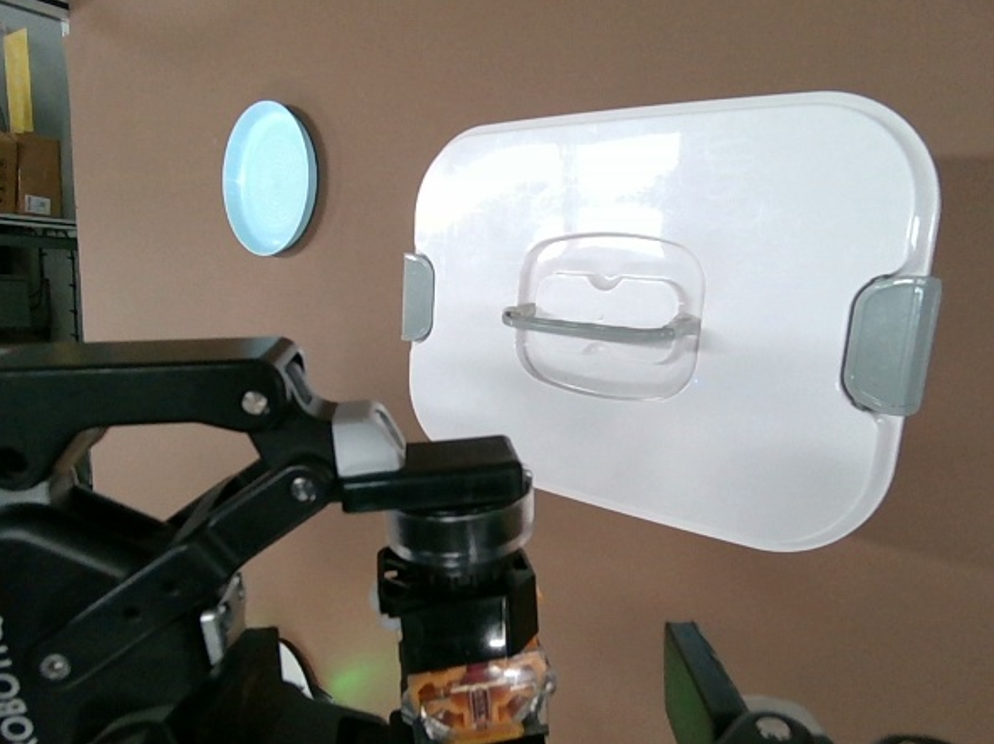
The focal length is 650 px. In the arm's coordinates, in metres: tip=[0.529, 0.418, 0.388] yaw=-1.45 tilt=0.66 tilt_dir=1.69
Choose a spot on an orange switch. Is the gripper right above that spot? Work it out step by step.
Orange switch: pixel (479, 699)
Where the gripper would land: (760, 466)
Error right in the picture: about 0.027 m (measured parallel to the ground, though from here the point appears left of the landing spot)
Error up in the picture: about 0.006 m (measured parallel to the ground, though from here the point appears below the landing spot)
Picture right, in the arm's axes = (cos(yaw), sin(yaw)) = (cos(-1.45), sin(-1.45)) = (0.121, -0.993)
Picture up, in the arm's axes = (-sin(yaw), cos(yaw)) = (0.993, 0.121)
Move = error right * picture right + error up * picture up = 0.027 * (0.121, -0.993) + 0.006 * (0.993, 0.121) = (0.009, -0.026) m
Goal = tip + move = (0.529, 0.418) + (0.009, -0.026) = (0.538, 0.392) m
Length of the move = sqrt(0.009^2 + (-0.026)^2) = 0.028 m
Lined up (within 0.02 m)? 0.028 >= 0.02, so no
